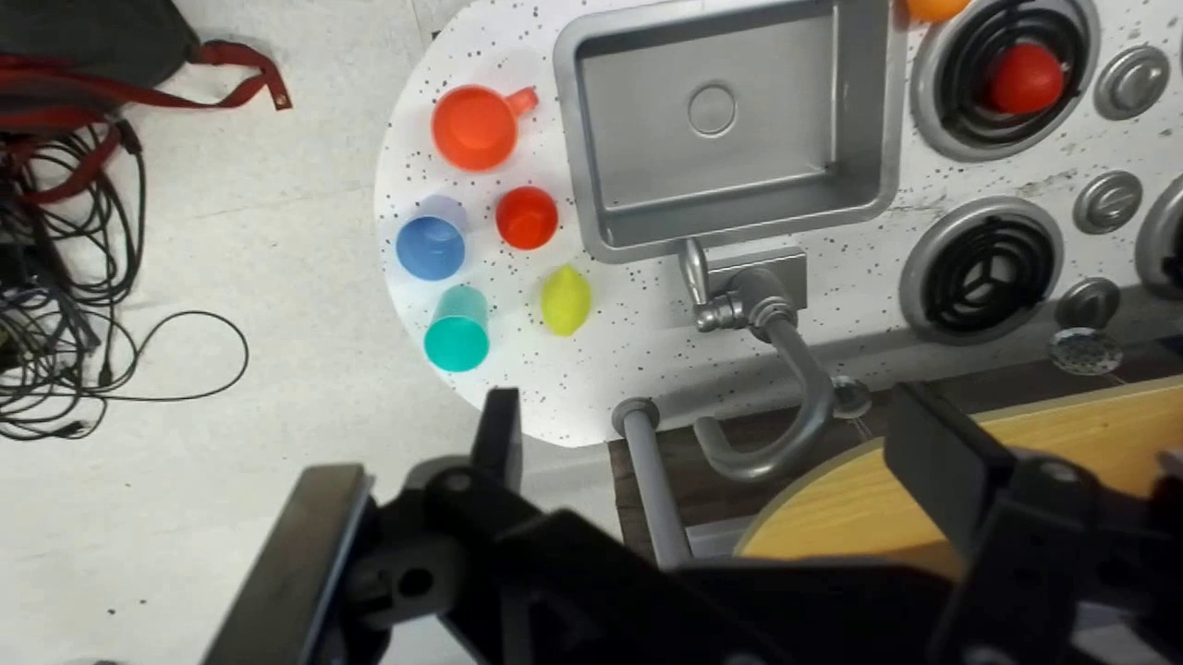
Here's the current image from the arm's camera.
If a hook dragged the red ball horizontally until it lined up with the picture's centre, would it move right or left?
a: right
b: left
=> b
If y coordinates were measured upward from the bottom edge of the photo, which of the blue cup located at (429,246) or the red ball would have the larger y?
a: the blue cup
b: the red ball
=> b
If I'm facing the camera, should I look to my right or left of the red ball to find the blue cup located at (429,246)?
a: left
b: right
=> b
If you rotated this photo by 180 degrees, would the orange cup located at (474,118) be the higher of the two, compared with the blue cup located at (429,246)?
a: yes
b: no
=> b
